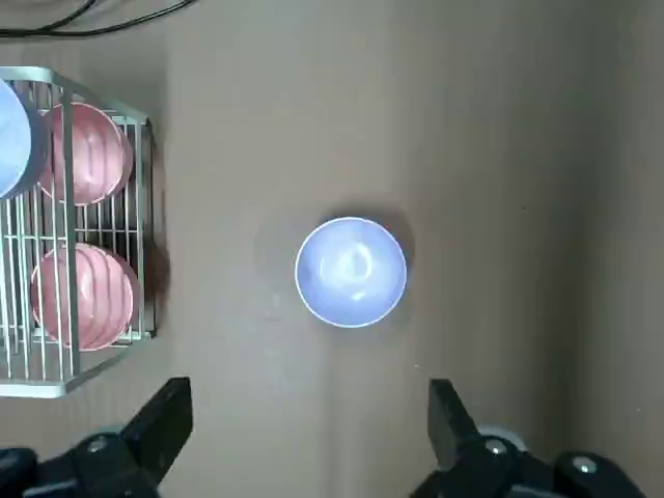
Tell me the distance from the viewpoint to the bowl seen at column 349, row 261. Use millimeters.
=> 529 millimetres
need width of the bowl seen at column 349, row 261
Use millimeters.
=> 138 millimetres
